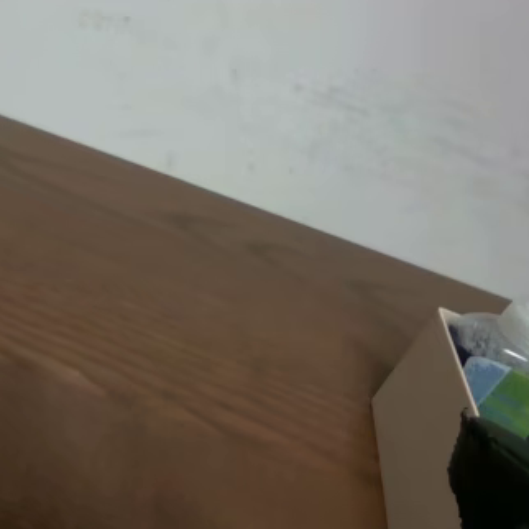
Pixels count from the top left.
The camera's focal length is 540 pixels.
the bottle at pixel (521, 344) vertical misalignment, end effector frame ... down by 0.101 m
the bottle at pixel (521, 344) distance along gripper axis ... 0.177 m
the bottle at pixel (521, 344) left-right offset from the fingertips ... right by 0.188 m
